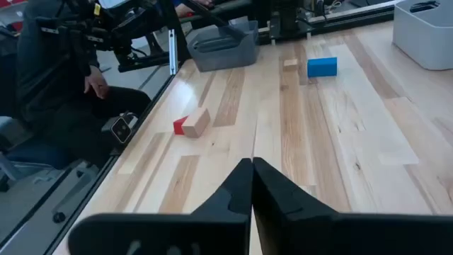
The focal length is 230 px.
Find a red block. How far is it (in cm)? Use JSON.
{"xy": [178, 123], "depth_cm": 46.3}
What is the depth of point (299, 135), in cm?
38.4
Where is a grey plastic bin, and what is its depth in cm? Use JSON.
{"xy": [239, 56], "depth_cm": 63.2}
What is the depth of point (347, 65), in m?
0.520
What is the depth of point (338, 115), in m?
0.399
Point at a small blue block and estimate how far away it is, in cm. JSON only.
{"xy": [321, 66], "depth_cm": 49.4}
